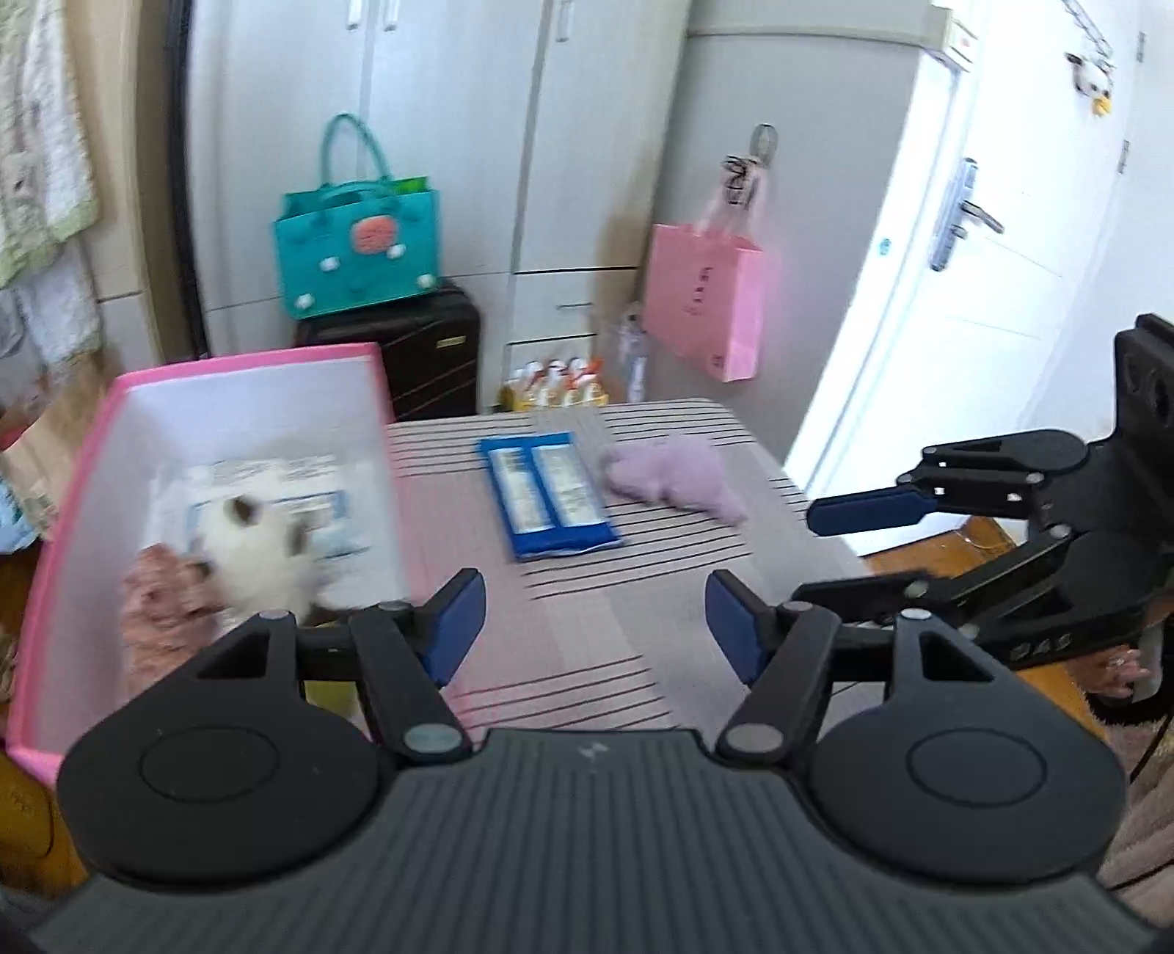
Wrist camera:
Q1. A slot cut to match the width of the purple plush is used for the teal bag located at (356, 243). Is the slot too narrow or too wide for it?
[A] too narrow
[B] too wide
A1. [A]

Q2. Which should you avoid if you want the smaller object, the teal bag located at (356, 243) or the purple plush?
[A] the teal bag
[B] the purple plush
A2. [A]

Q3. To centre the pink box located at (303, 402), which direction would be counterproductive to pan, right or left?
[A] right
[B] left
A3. [A]

